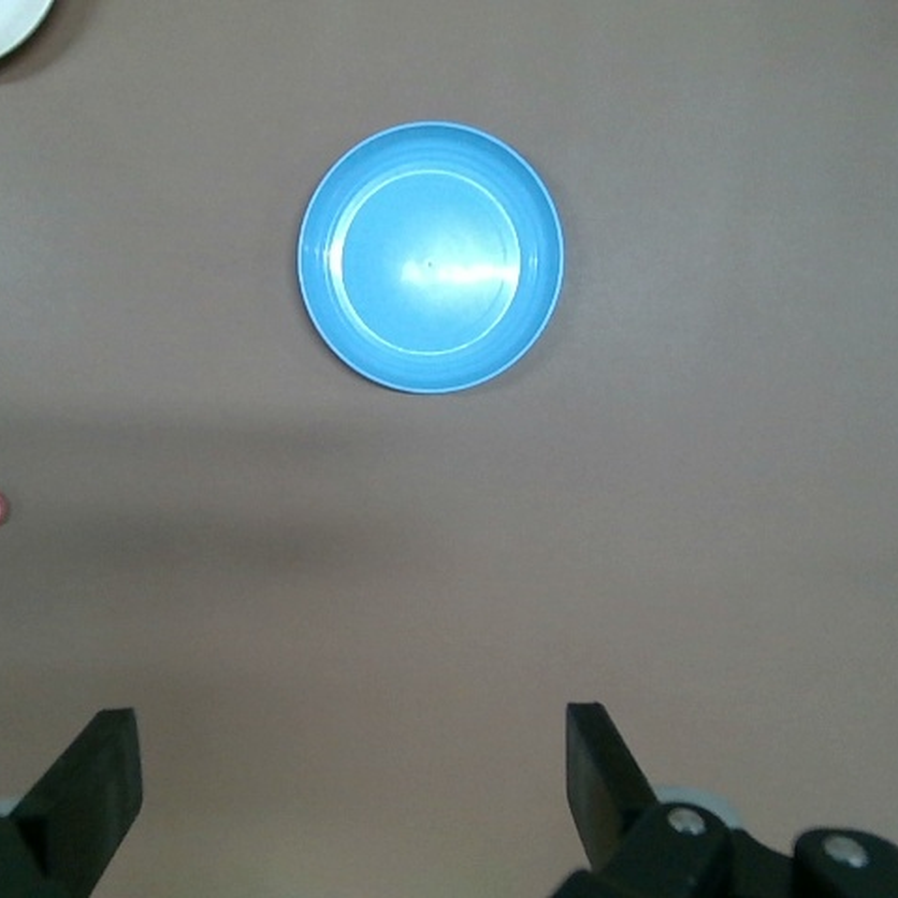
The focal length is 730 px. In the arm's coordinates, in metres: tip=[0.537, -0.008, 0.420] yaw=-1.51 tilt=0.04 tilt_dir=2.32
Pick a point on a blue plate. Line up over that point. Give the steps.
Blue plate: at (431, 255)
Spot straight below the gripper: (401, 451)
Gap right in the image ≈ 0.023 m
Gap up in the image ≈ 0.152 m
Image right, in the arm's axes = (cos(yaw), sin(yaw)) = (cos(-1.51), sin(-1.51)) = (0.061, -0.998)
Image up, in the arm's axes = (-sin(yaw), cos(yaw)) = (0.998, 0.061)
Move = gap right × image right + gap up × image up = 0.023 × (0.061, -0.998) + 0.152 × (0.998, 0.061) = (0.153, -0.014) m
Target = tip + move = (0.537, -0.008) + (0.153, -0.014) = (0.690, -0.022) m
Distance to move = √(0.153² + (-0.014)²) = 0.154 m
Lined up already (within 0.02 m)? 0.154 ≥ 0.02, so no
